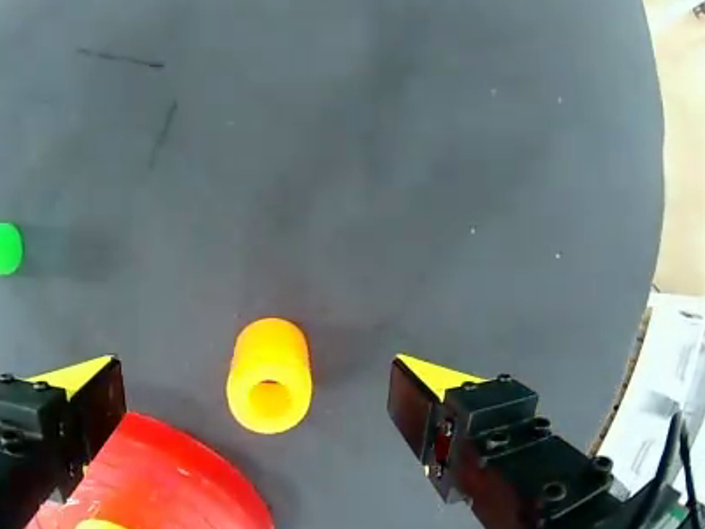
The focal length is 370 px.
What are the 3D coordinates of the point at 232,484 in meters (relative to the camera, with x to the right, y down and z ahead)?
(-0.052, 0.110, 0.153)

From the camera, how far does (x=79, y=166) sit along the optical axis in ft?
0.46

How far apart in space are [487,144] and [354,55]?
80mm

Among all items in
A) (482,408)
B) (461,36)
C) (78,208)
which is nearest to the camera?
(482,408)

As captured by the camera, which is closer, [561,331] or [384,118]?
[384,118]

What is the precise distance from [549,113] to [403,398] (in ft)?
0.58

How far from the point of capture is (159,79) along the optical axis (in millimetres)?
145

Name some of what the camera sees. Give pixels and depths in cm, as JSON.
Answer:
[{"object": "orange cylinder", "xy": [268, 376], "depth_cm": 11.3}]

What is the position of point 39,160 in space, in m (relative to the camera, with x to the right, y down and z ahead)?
(-0.157, -0.052, 0.134)

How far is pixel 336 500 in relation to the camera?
0.17 metres

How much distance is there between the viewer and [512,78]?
177 mm

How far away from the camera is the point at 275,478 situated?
0.17 metres

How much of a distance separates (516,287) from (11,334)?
27.1 cm

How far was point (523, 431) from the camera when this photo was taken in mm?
78

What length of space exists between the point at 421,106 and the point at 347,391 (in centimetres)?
14.0

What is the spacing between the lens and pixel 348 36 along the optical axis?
0.16 metres

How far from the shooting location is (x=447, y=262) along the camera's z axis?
0.571ft

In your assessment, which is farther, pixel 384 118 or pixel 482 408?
pixel 384 118
